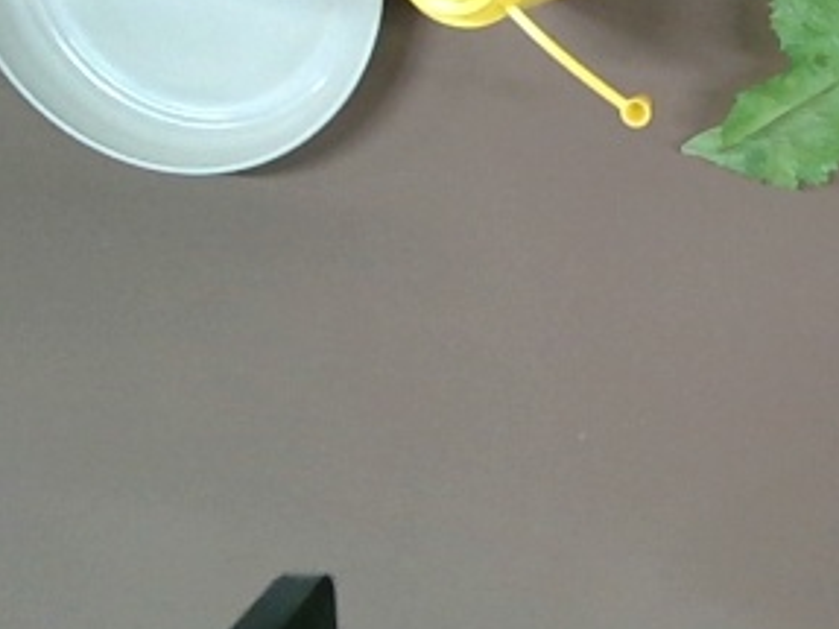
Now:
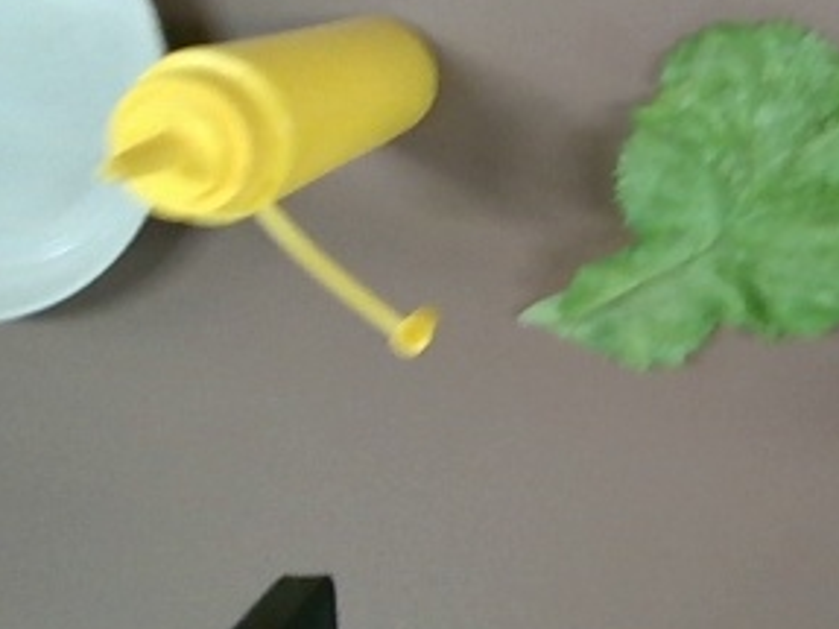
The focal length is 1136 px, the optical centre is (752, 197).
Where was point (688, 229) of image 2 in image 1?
[831, 57]
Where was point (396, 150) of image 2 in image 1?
[570, 6]
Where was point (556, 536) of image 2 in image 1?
[717, 347]
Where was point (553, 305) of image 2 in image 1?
[714, 134]
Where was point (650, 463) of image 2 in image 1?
[798, 276]
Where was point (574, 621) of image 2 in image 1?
[733, 424]
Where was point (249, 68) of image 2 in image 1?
out of view
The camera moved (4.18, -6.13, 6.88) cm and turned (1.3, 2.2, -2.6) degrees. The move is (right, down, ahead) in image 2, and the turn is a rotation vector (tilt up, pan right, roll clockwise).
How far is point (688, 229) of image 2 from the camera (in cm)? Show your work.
Same point in image 1: (831, 57)
Lens distortion: small
Without the rotation = (831, 57) rotated by (-1.3, -2.2, 2.6) degrees = (793, 86)
Shift in y = 86 - 229 = -143 px
Pixels from centre = 86 - 197 = -111 px
Depth = (focal length * move down - pixels from centre * move ahead) / shift = (1136 * (-6.13) - (-111) * 6.88) / (-143) = (-6963.68 - (-763.68)) / (-143) = -6200 / (-143) = 43.4 cm
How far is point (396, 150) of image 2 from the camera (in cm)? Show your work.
Same point in image 1: (570, 6)
Lens distortion: small
Without the rotation = (570, 6) rotated by (-1.3, -2.2, 2.6) degrees = (534, 22)
Shift in x = 534 - 396 = 138 px
Pixels from centre = 534 - 752 = -218 px
Depth = (focal length * move right - pixels from centre * move ahead) / shift = (1136 * 4.18 - (-218) * 6.88) / 138 = (4748.48 - (-1499.84)) / 138 = 6248.32 / 138 = 45.3 cm
